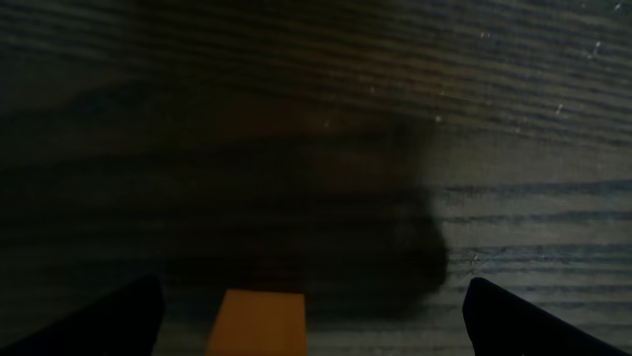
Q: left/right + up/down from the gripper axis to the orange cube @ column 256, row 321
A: 15 mm to the left, 5 mm down
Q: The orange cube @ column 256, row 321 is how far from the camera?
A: 94 mm
